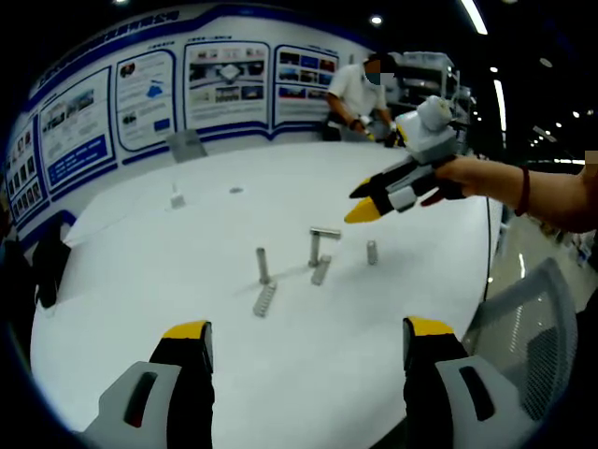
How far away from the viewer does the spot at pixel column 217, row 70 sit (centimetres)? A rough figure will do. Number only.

142

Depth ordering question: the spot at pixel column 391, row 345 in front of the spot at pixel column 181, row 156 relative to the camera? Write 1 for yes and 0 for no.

1

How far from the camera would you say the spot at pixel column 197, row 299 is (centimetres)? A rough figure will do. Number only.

24

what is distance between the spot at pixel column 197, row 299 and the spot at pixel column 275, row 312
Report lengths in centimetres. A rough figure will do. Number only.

11

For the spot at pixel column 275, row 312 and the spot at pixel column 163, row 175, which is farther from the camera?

spot at pixel column 163, row 175

